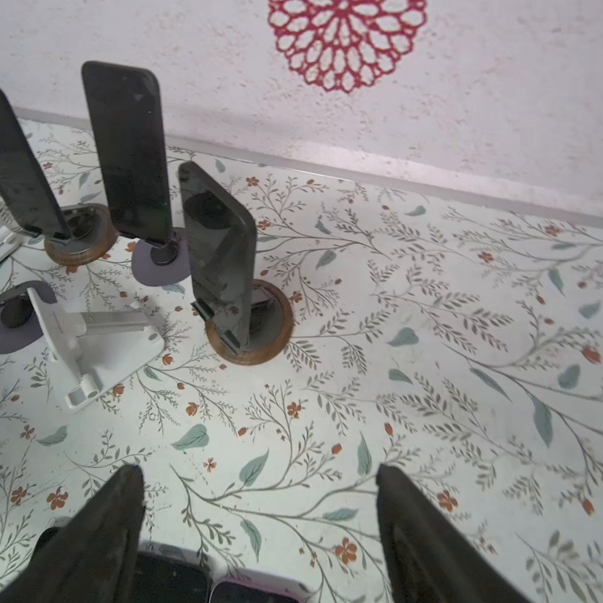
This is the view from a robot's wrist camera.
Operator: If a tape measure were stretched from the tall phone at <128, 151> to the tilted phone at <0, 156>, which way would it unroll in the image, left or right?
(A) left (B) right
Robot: A
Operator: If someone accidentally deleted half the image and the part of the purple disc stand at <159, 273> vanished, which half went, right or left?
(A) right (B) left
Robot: B
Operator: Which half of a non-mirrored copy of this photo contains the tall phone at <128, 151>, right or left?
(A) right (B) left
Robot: B
